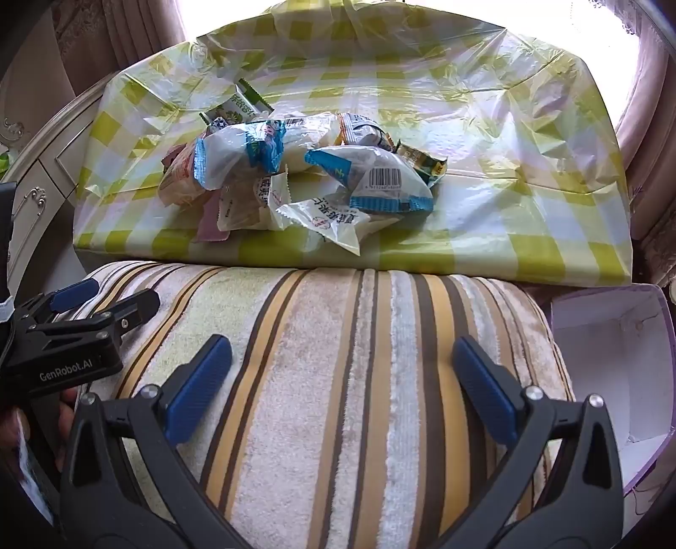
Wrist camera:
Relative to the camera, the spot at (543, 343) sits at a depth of 107 mm.
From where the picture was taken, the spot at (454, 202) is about 212 mm away.
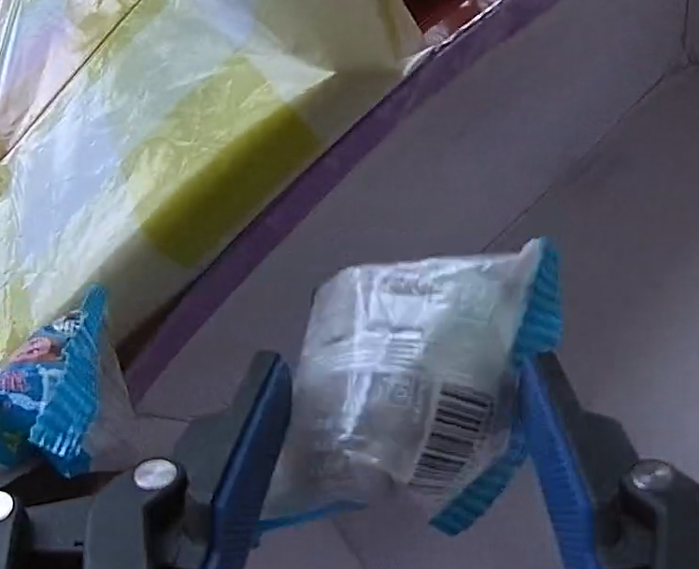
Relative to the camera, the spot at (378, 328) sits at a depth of 110 mm.
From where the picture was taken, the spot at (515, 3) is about 163 mm away.
